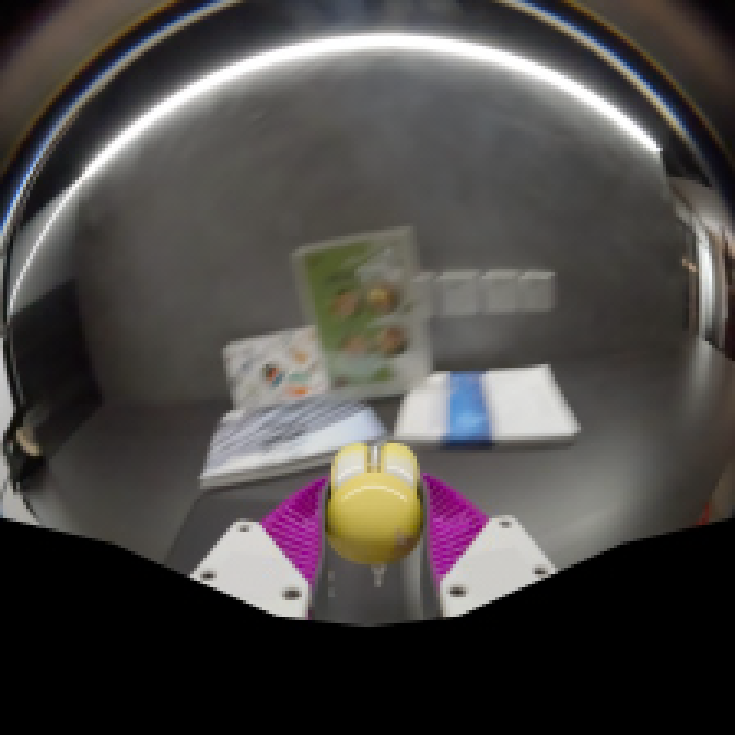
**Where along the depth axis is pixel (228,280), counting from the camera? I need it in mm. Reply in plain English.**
The range from the camera to pixel (228,280) is 570 mm.

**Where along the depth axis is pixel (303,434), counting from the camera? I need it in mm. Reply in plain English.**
The range from the camera to pixel (303,434) is 478 mm.

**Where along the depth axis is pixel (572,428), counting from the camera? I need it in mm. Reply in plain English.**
The range from the camera to pixel (572,428) is 365 mm.

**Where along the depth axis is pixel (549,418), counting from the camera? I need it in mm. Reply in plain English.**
The range from the camera to pixel (549,418) is 402 mm.

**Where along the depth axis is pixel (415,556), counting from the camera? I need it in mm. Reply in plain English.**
The range from the camera to pixel (415,556) is 254 mm.

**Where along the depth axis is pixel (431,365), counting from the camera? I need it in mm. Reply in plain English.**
The range from the camera to pixel (431,365) is 640 mm.

